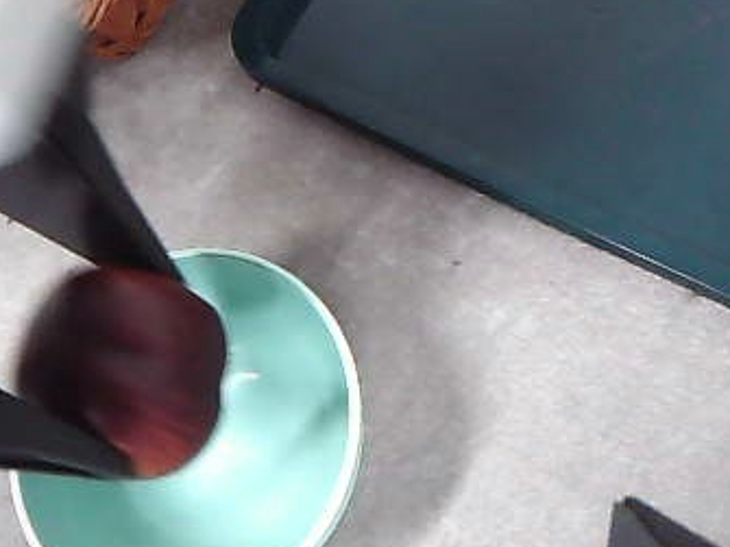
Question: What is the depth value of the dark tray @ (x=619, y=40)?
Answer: Roughly 0.376m from the viewpoint.

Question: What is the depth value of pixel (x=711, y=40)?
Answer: Roughly 0.367m from the viewpoint.

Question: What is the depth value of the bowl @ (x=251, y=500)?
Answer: Roughly 0.346m from the viewpoint.

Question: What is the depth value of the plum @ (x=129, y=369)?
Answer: Roughly 0.234m from the viewpoint.

